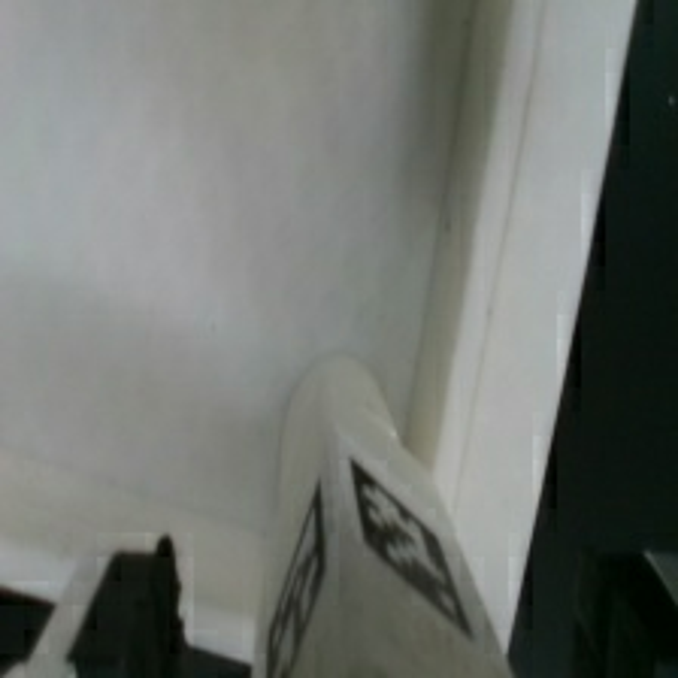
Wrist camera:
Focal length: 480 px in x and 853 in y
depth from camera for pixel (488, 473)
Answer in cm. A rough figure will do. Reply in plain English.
From where the picture was taken, pixel (488, 473) is about 12 centimetres away.
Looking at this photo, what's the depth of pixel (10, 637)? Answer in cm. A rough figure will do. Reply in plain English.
Pixel (10, 637) is at a depth of 14 centimetres.
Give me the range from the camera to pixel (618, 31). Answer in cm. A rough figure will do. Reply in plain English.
The distance between the lens and pixel (618, 31) is 10 centimetres.
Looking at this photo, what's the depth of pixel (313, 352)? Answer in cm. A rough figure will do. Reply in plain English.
Looking through the camera, pixel (313, 352) is about 14 centimetres away.
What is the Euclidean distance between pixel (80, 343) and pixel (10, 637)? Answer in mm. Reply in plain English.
The actual distance between pixel (80, 343) and pixel (10, 637) is close to 56 millimetres.
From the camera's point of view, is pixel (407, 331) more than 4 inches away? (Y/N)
Y
